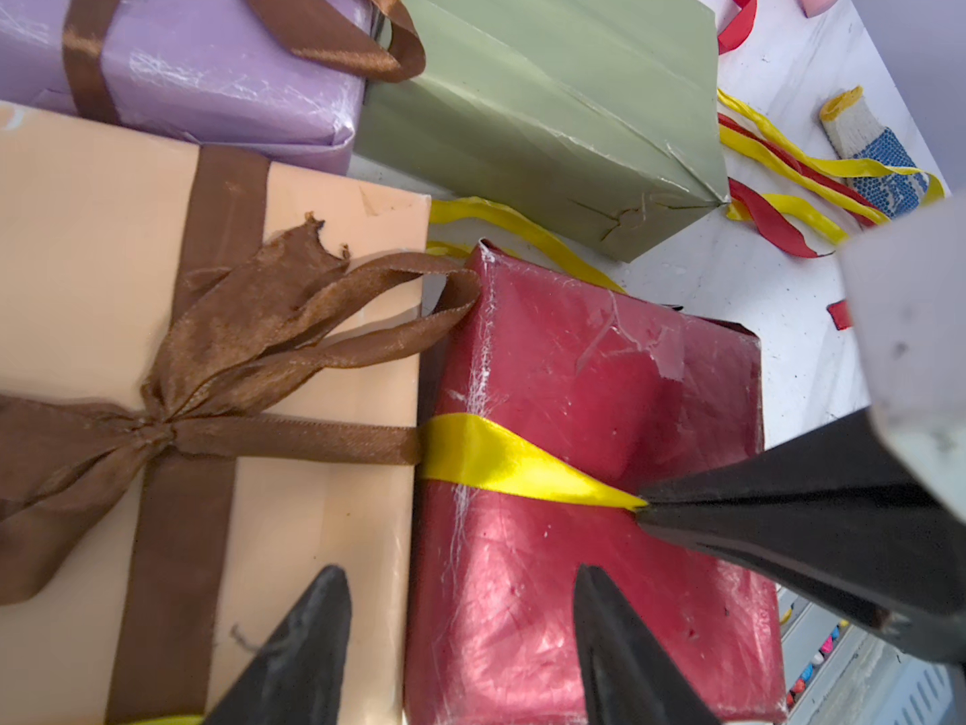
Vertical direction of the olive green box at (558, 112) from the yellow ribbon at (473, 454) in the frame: up
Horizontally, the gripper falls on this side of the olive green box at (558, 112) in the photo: left
